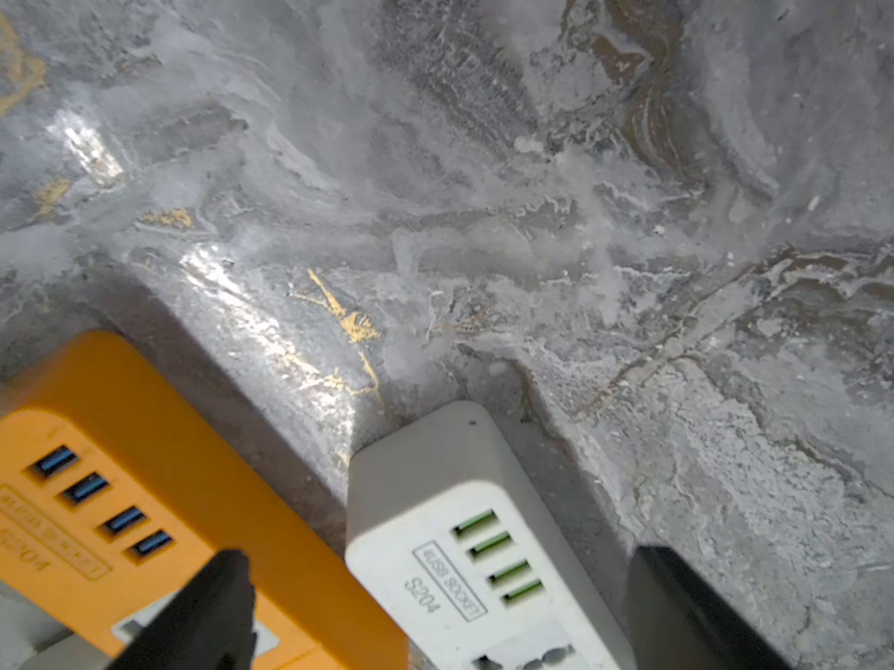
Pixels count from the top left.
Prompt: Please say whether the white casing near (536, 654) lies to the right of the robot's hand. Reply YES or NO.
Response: YES

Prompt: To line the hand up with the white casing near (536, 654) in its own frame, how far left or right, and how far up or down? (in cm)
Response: 2.9 centimetres right and 9.1 centimetres down

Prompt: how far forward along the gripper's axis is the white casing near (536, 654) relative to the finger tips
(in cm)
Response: approx. 4.2 centimetres

